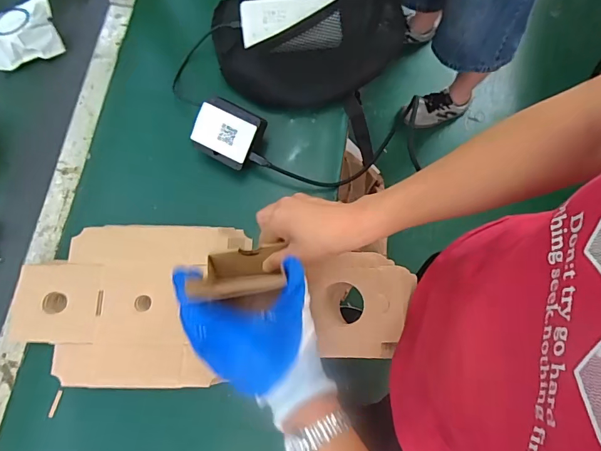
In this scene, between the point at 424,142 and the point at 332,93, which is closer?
the point at 332,93

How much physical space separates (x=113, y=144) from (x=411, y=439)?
0.54 metres

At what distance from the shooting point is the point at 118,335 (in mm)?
477

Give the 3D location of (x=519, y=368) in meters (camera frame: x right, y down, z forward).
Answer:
(0.138, 0.090, 0.250)

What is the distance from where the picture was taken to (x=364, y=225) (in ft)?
1.26

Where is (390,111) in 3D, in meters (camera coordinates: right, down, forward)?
(0.315, -0.400, 1.388)

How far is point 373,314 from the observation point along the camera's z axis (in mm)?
478

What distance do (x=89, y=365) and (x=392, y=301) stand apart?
369 millimetres

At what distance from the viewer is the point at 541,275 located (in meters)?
0.26

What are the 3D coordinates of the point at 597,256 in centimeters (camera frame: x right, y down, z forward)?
(15.9, 1.7, 21.2)

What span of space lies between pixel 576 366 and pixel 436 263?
0.28 meters

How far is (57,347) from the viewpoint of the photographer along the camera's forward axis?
18.78 inches

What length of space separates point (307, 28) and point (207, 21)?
0.28 meters

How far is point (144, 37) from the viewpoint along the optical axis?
642mm

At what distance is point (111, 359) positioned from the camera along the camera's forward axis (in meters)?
0.47

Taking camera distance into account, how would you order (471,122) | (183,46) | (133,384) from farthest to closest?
(471,122)
(183,46)
(133,384)

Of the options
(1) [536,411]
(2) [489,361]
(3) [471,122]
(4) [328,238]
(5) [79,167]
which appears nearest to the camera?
(1) [536,411]

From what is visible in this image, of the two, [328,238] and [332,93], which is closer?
[328,238]

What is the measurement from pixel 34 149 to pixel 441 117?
117.7 cm

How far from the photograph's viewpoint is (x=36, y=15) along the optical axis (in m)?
0.58

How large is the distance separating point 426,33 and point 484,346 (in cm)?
135.6

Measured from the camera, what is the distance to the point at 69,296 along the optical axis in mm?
489
